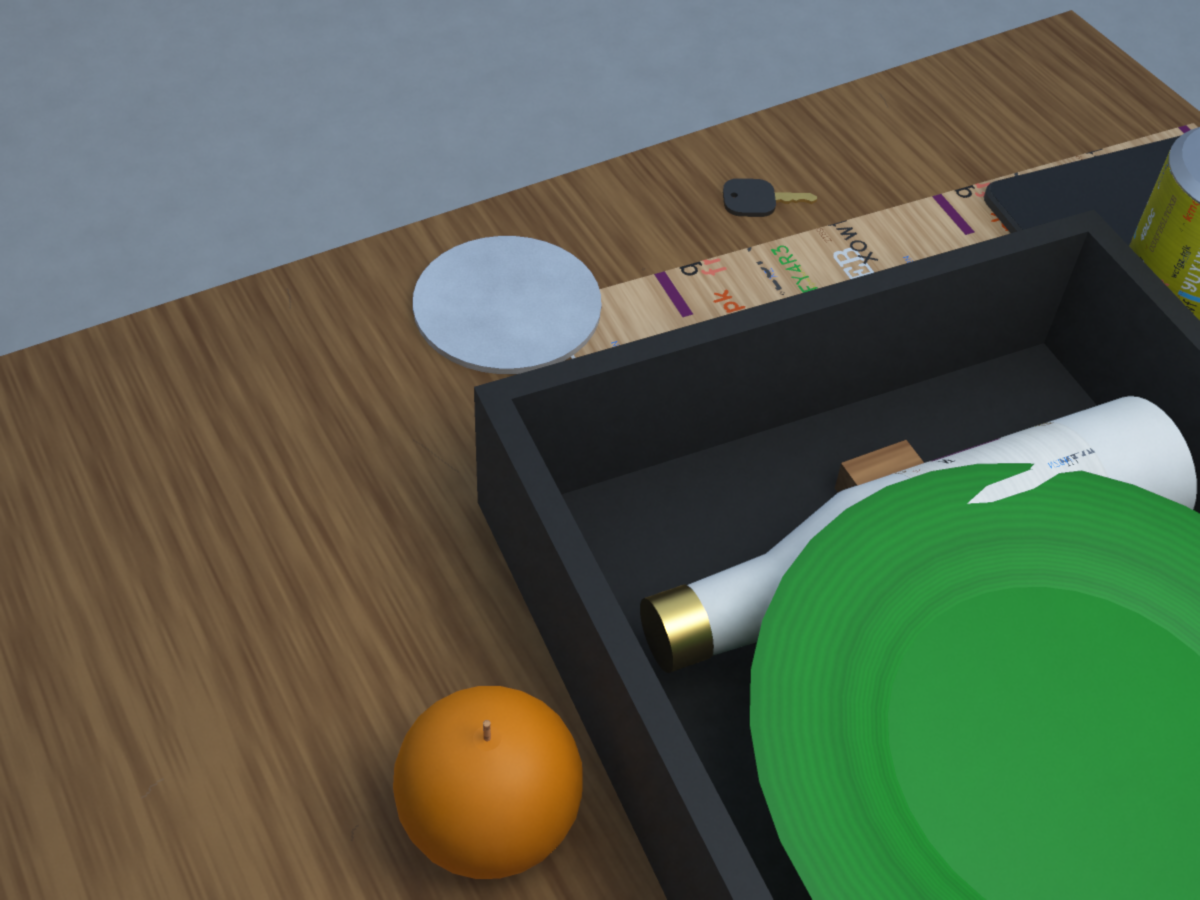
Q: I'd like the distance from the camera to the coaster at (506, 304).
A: About 71.4 centimeters.
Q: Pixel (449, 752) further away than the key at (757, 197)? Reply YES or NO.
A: NO.
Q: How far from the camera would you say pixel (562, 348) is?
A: About 69.7 centimeters.
